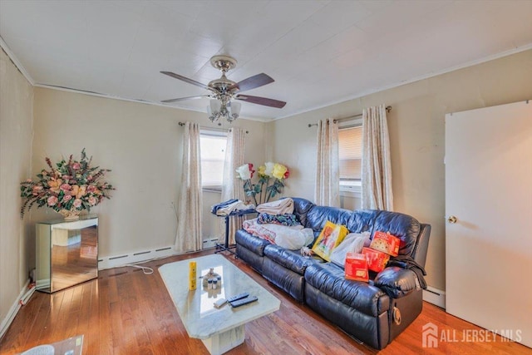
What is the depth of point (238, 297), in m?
1.82
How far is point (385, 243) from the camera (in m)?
2.26
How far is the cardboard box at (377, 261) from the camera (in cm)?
216.2
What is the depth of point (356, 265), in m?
2.06
